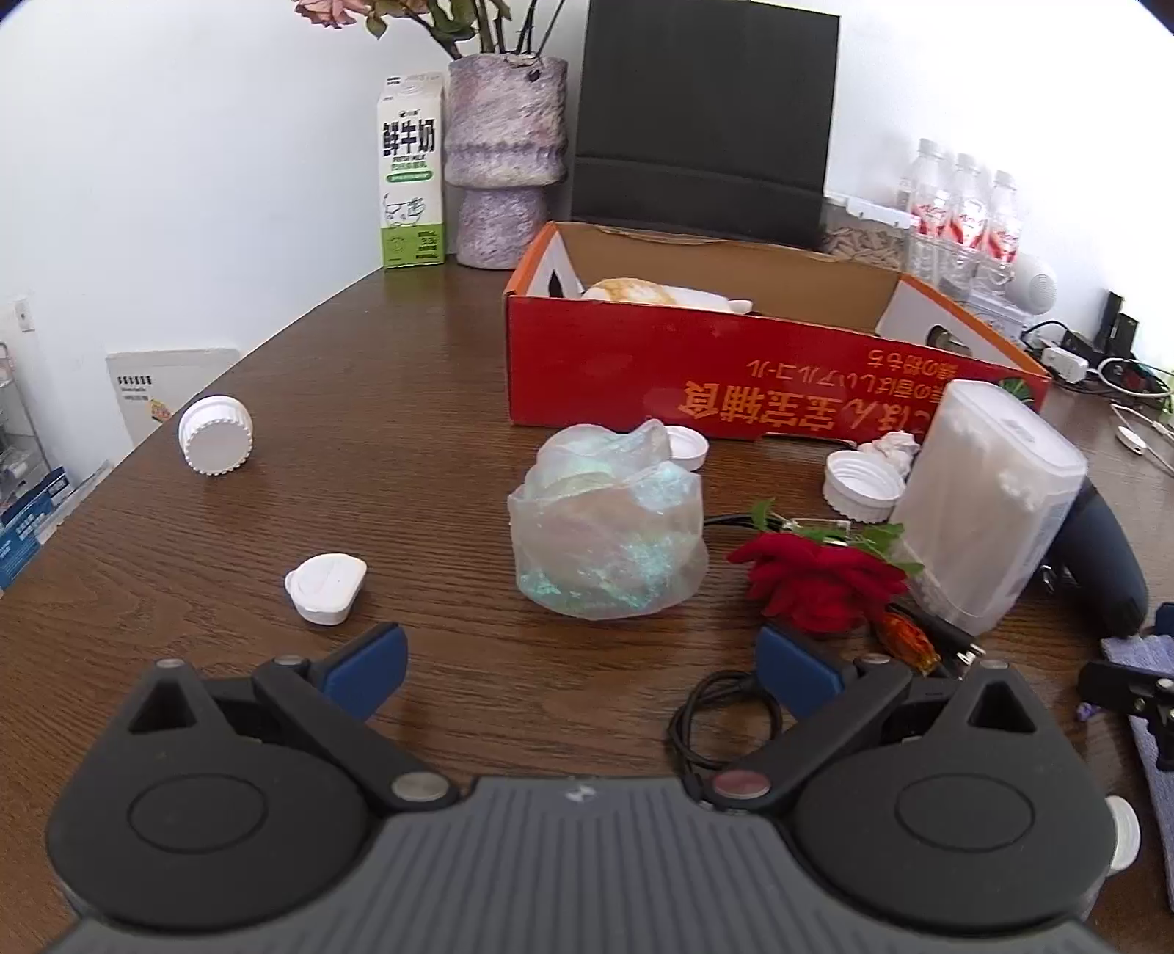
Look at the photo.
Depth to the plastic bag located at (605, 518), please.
Roughly 15.3cm from the viewpoint.
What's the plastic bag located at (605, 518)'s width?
The plastic bag located at (605, 518): about 5.9cm.
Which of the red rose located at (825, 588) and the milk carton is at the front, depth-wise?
I'd say the red rose.
